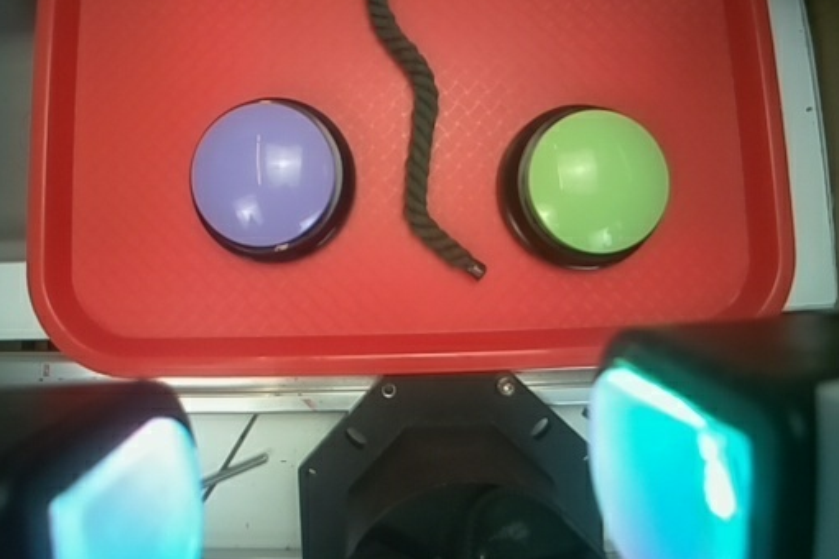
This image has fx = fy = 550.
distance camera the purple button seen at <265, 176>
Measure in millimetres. ~265 millimetres
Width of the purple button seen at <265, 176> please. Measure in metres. ~0.081 metres
